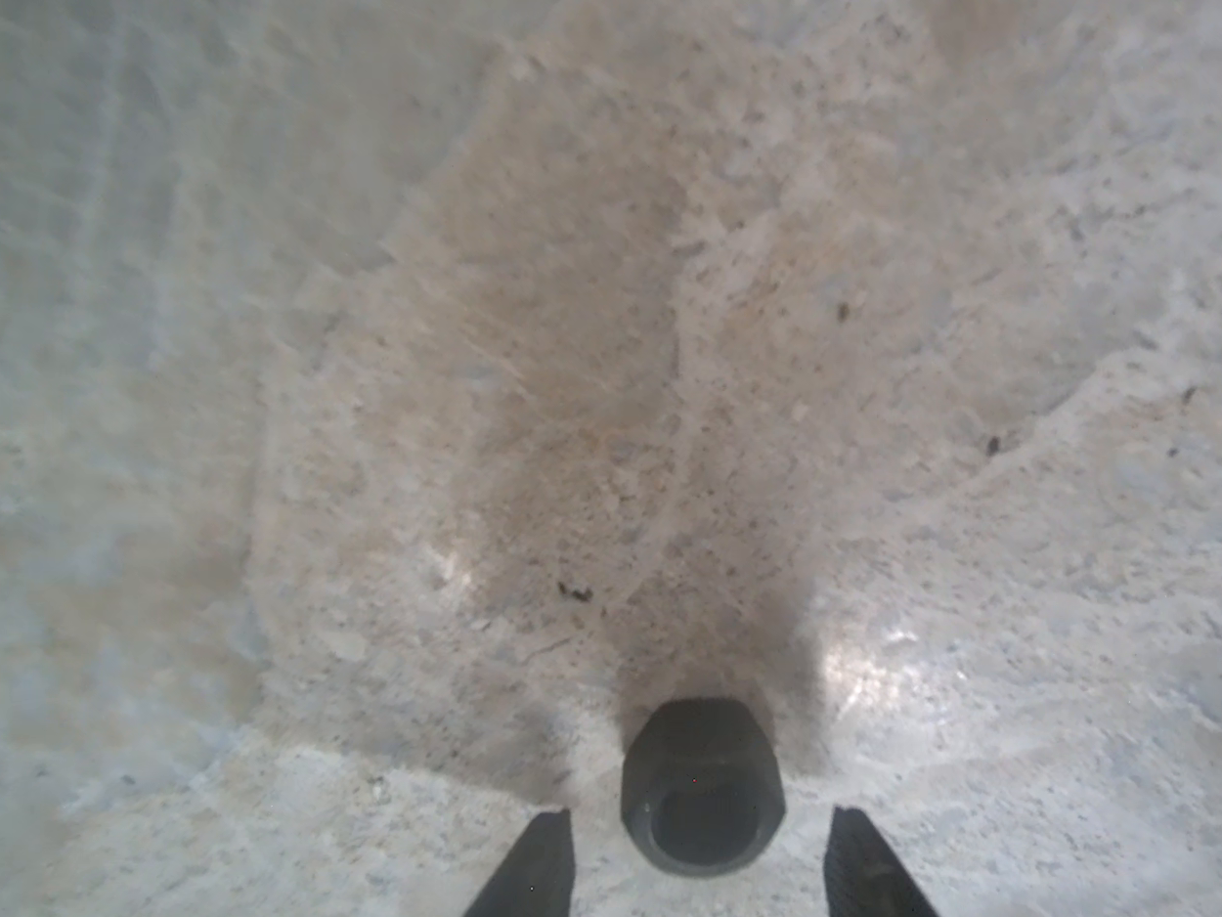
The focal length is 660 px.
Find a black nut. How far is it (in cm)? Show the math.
Position in the image: (703, 790)
Opposite edges: (622, 787), (782, 787)
Apparent span = 782 − 622 = 160 px
Real span ≈ 2.2 cm
Distance from the camera = focal length × real span ÷ apparent span = 660 × 2.2 ÷ 160 = 9.1 cm
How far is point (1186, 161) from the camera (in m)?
0.074
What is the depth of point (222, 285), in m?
0.073
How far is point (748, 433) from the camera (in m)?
0.083
